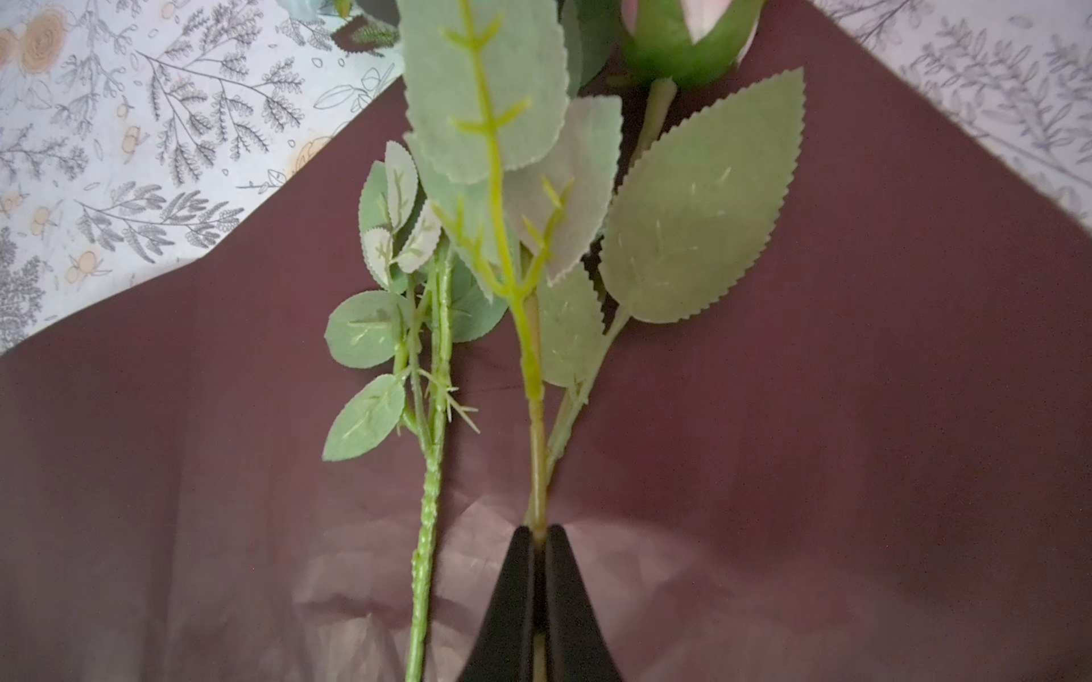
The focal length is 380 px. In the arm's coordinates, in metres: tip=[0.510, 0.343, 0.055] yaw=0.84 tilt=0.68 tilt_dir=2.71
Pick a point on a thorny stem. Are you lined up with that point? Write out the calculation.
Thorny stem: pixel (430, 502)
Where the gripper would land, going straight down: (558, 514)
Error right in the picture ≈ -0.043 m
Error up in the picture ≈ 0.003 m
Picture right, in the arm's axes = (cos(yaw), sin(yaw)) = (cos(0.84), sin(0.84)) = (0.667, 0.745)
Picture up, in the arm's axes = (-sin(yaw), cos(yaw)) = (-0.745, 0.667)
Move = error right × picture right + error up × picture up = -0.043 × (0.667, 0.745) + 0.003 × (-0.745, 0.667) = (-0.031, -0.030) m
Goal = tip + move = (0.510, 0.343) + (-0.031, -0.030) = (0.479, 0.313) m
Length of the move = √((-0.031)² + (-0.030)²) = 0.043 m
Lined up (within 0.02 m)? 0.043 ≥ 0.02, so no
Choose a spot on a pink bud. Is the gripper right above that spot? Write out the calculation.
Pink bud: pixel (689, 36)
Where the gripper would land, going straight down: (558, 514)
Error right in the picture ≈ 0.044 m
Error up in the picture ≈ 0.126 m
Picture right, in the arm's axes = (cos(yaw), sin(yaw)) = (cos(0.84), sin(0.84)) = (0.667, 0.745)
Picture up, in the arm's axes = (-sin(yaw), cos(yaw)) = (-0.745, 0.667)
Move = error right × picture right + error up × picture up = 0.044 × (0.667, 0.745) + 0.126 × (-0.745, 0.667) = (-0.065, 0.117) m
Goal = tip + move = (0.510, 0.343) + (-0.065, 0.117) = (0.445, 0.460) m
Length of the move = √((-0.065)² + 0.117²) = 0.134 m
Lined up (within 0.02 m)? 0.134 ≥ 0.02, so no
